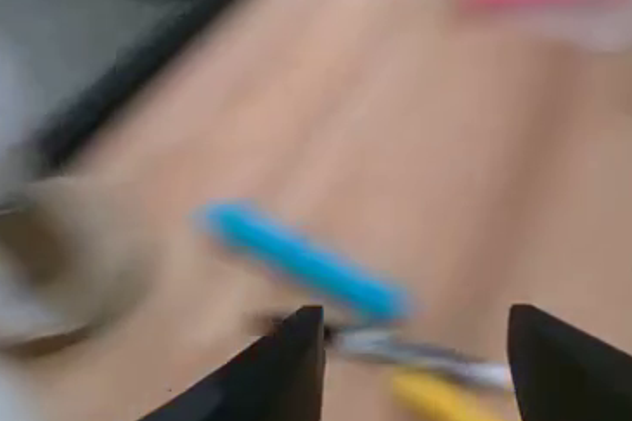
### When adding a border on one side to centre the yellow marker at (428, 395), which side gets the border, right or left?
Right.

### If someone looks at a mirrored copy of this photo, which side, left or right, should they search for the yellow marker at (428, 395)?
Left.

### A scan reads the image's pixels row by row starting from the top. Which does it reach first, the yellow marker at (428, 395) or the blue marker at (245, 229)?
The blue marker.

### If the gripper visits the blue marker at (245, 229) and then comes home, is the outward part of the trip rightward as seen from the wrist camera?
No.

